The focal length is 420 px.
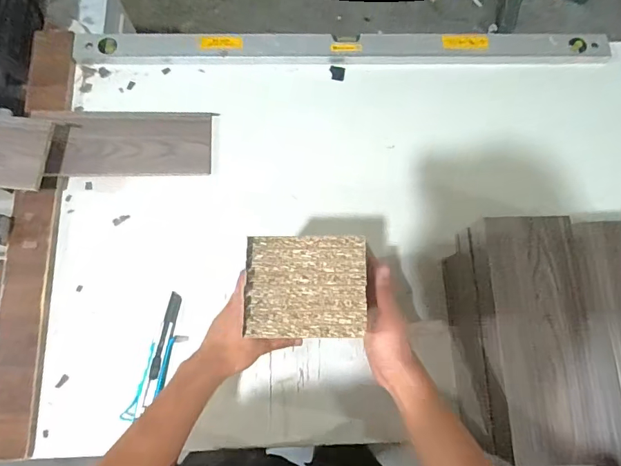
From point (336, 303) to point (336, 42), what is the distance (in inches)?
21.87

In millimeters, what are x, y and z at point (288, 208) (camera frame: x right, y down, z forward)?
(-38, -42, 727)

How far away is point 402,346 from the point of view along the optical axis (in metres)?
0.48

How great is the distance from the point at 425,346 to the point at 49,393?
588 millimetres

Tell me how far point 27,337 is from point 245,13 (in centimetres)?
143.7

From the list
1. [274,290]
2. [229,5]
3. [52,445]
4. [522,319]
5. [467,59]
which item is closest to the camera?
[274,290]

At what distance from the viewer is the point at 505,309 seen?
52.9 centimetres

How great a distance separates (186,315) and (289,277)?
34.4 cm

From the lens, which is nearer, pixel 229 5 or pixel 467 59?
pixel 467 59

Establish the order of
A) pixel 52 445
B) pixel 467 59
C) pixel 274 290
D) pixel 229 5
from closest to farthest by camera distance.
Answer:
pixel 274 290
pixel 52 445
pixel 467 59
pixel 229 5

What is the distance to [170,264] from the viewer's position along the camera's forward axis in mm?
699

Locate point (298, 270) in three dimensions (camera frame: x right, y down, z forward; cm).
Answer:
(-1.2, 3.6, 40.6)

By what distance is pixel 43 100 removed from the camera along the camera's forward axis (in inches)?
28.93

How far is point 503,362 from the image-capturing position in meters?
0.52

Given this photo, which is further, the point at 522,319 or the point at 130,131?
the point at 130,131

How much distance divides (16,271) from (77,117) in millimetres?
268

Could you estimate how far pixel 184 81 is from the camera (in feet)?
2.52

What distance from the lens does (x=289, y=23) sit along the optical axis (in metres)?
1.67

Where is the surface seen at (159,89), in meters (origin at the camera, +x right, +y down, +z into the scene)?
(-0.276, -0.263, 0.770)

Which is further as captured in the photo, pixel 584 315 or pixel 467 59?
pixel 467 59

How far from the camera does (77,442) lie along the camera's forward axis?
25.02 inches

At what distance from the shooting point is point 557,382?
519 mm

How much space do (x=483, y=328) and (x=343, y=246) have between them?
0.27 meters
